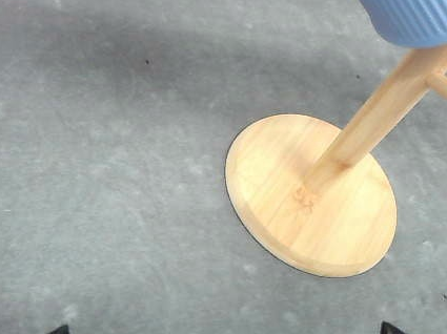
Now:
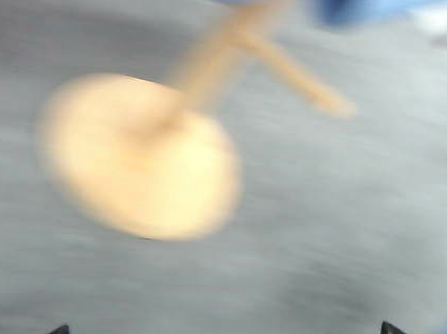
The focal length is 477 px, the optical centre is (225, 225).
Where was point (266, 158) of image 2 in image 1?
[434, 199]
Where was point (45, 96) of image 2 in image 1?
[227, 133]
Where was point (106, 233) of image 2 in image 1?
[271, 263]
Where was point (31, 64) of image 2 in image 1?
[217, 105]
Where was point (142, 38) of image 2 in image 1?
[315, 78]
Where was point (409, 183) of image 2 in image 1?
out of view
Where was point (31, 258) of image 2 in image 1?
[206, 280]
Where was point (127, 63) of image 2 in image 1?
[300, 102]
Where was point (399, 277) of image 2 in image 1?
out of view
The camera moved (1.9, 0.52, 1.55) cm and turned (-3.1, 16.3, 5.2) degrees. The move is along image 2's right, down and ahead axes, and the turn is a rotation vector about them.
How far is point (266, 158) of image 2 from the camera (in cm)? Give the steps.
Same point in image 1: (434, 199)
Lens distortion: small
With the camera's turn undone = (434, 199) rotated by (3.1, -16.3, -5.2) degrees = (283, 164)
Shift in x = 283 - 266 = 17 px
Pixels from centre = 283 - 225 = 58 px
Depth = (focal length * move right - pixels from centre * move ahead) / shift = (477 * 1.9 - 58 * 1.55) / 17 = (906.3 - 89.9) / 17 = 816.4 / 17 = 48.0 cm
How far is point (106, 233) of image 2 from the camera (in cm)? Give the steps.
Same point in image 1: (271, 263)
Lens distortion: small
With the camera's turn undone = (271, 263) rotated by (3.1, -16.3, -5.2) degrees = (136, 239)
Shift in x = 136 - 106 = 30 px
Pixels from centre = 136 - 225 = -89 px
Depth = (focal length * move right - pixels from centre * move ahead) / shift = (477 * 1.9 - (-89) * 1.55) / 30 = (906.3 - (-137.95)) / 30 = 1044.25 / 30 = 34.8 cm
